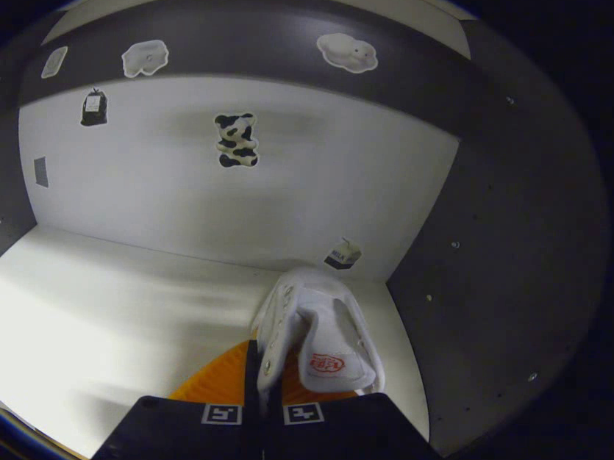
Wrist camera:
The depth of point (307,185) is 20.1 cm.
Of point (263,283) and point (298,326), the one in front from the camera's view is point (298,326).
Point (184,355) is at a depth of 13.5 cm.
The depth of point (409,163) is 19.7 cm.
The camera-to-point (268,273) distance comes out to 24.7 cm.
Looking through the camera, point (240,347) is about 11.3 cm away.
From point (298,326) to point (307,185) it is 13.2 cm.
